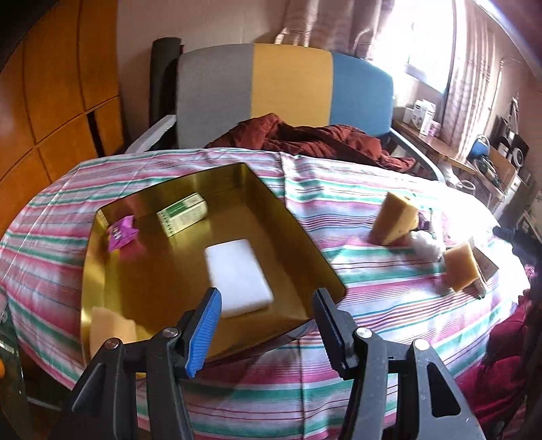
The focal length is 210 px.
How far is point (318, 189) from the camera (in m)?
0.39
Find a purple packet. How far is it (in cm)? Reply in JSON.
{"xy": [121, 233], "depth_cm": 25.8}
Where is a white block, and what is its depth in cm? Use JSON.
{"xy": [238, 272], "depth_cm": 22.7}
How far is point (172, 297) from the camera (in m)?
0.23
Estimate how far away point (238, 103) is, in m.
0.83
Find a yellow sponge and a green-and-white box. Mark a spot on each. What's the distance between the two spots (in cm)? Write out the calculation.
Yellow sponge: pixel (108, 330), depth ≈ 13.6 cm
Green-and-white box: pixel (183, 214), depth ≈ 28.5 cm
Offset across the image ≈ 12.2 cm
Depth offset = 28.5 - 13.6 = 14.9 cm
Total distance = √(offset across the image² + depth offset²) = √(12.2² + 14.9²) = 19.3 cm
